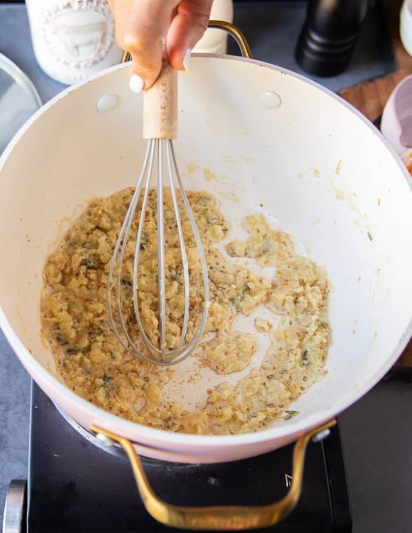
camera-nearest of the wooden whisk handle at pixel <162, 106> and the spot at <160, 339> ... the wooden whisk handle at pixel <162, 106>
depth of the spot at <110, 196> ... 73.2 centimetres
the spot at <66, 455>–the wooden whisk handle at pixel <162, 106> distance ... 24.8 centimetres
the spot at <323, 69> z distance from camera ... 82.1 centimetres
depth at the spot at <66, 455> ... 62.1 centimetres
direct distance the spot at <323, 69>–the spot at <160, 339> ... 31.0 centimetres
